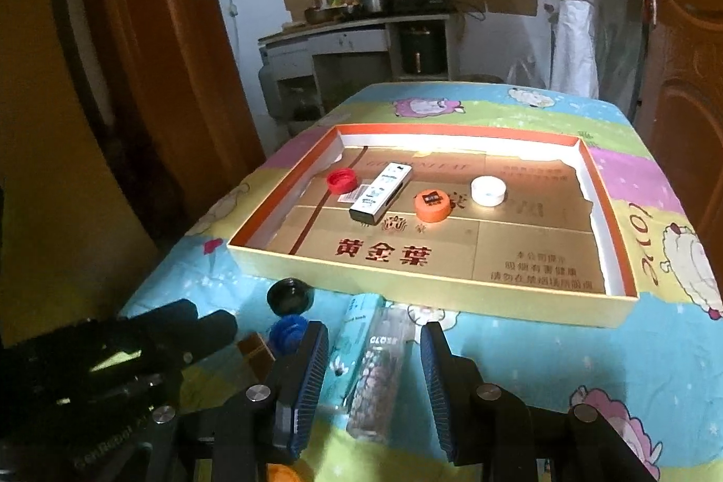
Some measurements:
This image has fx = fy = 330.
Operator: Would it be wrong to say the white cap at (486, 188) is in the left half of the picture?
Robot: yes
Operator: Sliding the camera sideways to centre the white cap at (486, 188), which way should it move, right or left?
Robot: right
